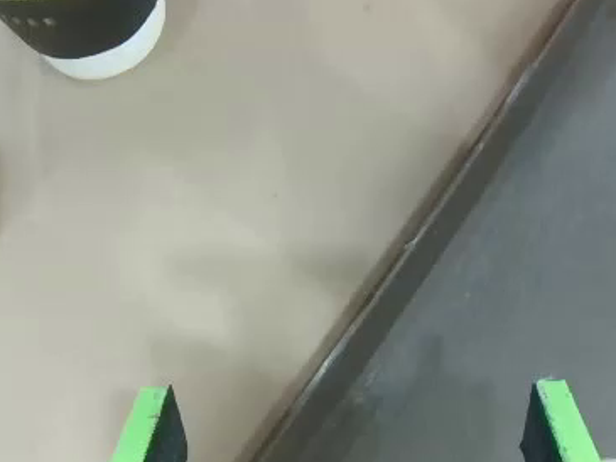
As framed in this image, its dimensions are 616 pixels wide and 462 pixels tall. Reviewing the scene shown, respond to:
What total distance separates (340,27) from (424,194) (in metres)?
0.08

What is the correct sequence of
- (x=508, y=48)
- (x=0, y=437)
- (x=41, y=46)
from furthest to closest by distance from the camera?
1. (x=508, y=48)
2. (x=0, y=437)
3. (x=41, y=46)

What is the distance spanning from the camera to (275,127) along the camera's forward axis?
0.26 metres

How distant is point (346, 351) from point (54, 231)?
0.13 metres

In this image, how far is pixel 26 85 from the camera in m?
0.25

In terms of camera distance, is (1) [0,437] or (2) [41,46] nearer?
(2) [41,46]

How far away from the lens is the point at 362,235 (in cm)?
25.3

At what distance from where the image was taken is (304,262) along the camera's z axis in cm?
25.0

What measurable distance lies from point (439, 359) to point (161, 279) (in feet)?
0.39

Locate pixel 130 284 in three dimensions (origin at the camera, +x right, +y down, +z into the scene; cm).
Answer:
(-7.3, 2.2, 24.3)

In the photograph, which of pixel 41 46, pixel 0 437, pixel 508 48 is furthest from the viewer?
pixel 508 48

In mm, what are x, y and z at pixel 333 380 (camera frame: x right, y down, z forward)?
(10, 60, 239)

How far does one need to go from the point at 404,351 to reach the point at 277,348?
0.170 feet

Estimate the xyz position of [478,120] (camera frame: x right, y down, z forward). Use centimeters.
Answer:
(7.6, -5.0, 26.4)

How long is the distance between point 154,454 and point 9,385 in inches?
6.06

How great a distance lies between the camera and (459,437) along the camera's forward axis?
24.4 cm

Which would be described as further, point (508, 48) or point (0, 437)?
point (508, 48)

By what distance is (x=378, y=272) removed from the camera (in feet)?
0.83

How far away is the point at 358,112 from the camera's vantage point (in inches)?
10.20

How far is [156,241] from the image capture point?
246 mm

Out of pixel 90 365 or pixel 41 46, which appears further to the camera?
pixel 90 365

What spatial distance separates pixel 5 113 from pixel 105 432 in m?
0.14

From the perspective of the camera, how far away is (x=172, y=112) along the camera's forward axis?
0.25m
